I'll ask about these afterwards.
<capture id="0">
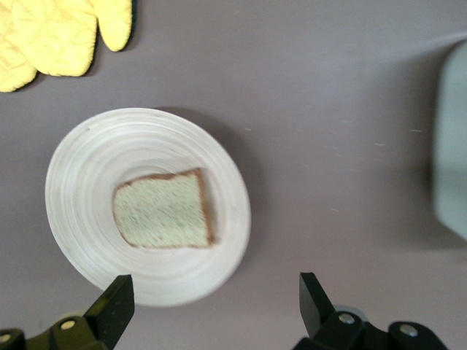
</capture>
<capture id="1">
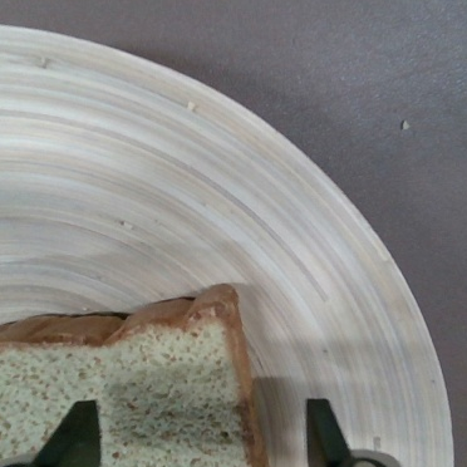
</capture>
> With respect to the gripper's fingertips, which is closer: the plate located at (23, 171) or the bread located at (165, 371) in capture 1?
bread
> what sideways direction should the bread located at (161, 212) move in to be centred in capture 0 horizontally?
right
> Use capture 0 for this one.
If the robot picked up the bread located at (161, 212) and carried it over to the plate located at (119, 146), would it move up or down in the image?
up
